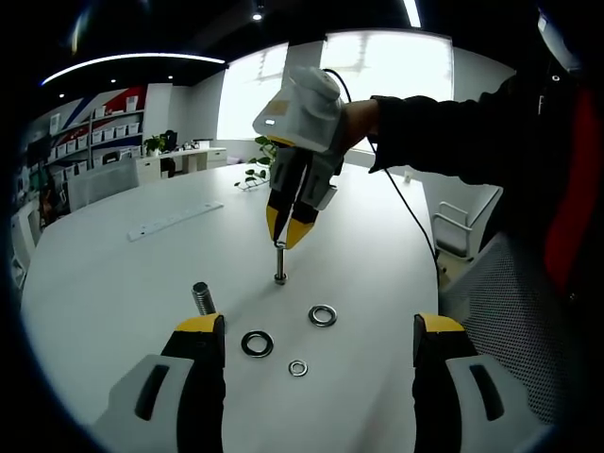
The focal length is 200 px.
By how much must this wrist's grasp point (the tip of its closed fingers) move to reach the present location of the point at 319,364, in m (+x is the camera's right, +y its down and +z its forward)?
(0.001, 0.079, 0.057)

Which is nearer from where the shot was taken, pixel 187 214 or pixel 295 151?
pixel 295 151

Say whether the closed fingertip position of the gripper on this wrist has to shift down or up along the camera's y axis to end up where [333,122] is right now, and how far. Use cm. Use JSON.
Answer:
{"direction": "up", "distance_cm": 15.4}

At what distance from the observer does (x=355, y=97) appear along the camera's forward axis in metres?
2.111

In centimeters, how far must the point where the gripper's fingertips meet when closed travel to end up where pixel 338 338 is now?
11.4

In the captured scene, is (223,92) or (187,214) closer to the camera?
(187,214)

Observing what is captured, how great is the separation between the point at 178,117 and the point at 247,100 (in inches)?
100.24

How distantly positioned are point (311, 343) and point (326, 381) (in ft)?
0.165

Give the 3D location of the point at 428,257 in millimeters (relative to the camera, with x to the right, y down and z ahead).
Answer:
(261, 60, 402)

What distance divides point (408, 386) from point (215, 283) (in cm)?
28.1

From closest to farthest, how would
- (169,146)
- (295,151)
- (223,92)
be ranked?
(295,151), (169,146), (223,92)

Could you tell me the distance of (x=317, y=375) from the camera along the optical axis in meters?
0.161

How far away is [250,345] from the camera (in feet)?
0.595

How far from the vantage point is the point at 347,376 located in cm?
16.2

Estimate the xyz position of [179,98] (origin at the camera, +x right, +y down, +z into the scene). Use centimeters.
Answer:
(-354.6, -347.1, 347.6)

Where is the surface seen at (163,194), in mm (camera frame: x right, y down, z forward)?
(-564, -134, 581)

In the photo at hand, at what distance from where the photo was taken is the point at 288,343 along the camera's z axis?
0.634ft

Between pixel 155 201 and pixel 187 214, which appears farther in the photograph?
pixel 155 201

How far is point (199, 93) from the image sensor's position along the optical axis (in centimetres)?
347.1

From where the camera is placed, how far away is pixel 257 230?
1.388 feet

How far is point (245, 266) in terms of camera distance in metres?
0.305

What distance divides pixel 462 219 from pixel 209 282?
175.9 centimetres

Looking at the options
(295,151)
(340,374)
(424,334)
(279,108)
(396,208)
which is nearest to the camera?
(424,334)

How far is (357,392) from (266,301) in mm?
159

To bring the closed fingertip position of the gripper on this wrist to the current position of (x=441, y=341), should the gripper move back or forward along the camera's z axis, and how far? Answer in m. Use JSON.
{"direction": "back", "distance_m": 0.045}

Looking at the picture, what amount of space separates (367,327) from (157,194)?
2.597 ft

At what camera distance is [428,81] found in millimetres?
1572
